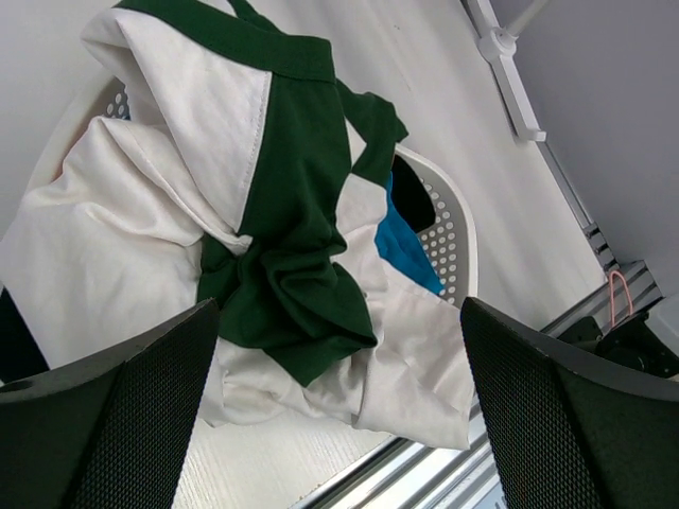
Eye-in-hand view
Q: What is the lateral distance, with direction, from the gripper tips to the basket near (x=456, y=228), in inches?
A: Right: 4.6 inches.
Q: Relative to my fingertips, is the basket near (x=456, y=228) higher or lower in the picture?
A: Higher.
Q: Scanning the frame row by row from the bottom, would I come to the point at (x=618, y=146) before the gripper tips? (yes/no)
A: No.
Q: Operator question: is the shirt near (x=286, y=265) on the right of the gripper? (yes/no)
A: No.
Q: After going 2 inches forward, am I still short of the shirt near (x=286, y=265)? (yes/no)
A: Yes.
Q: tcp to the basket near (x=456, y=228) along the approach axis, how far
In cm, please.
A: 20.7 centimetres.
